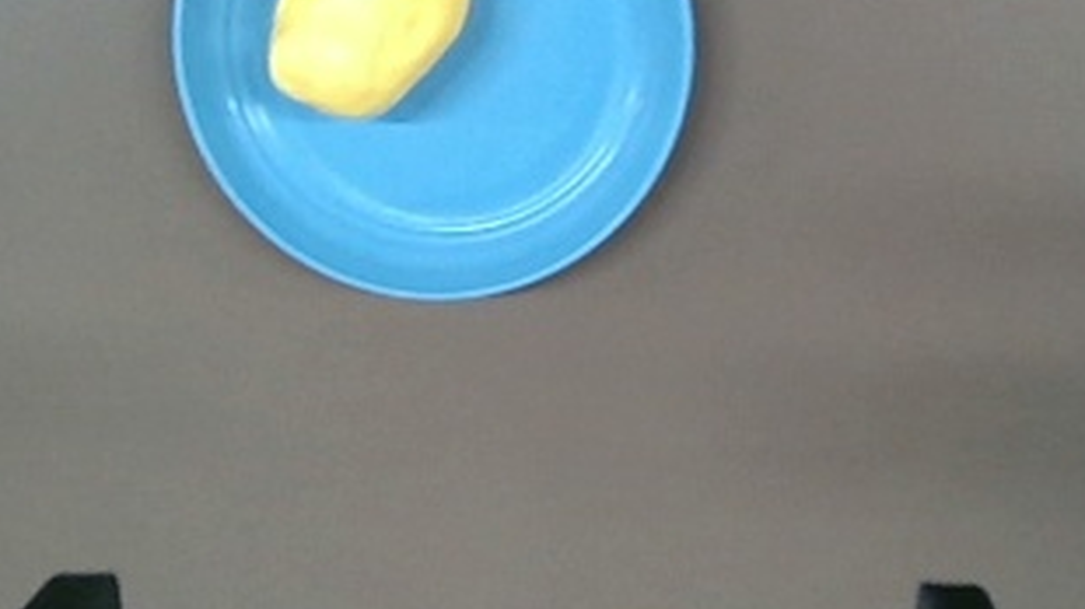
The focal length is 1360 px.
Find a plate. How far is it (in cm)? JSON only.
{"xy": [523, 152], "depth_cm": 53.7}
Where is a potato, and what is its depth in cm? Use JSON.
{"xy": [376, 1], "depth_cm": 48.4}
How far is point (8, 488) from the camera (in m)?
0.573
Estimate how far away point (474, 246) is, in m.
0.540
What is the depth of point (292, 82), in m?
0.496
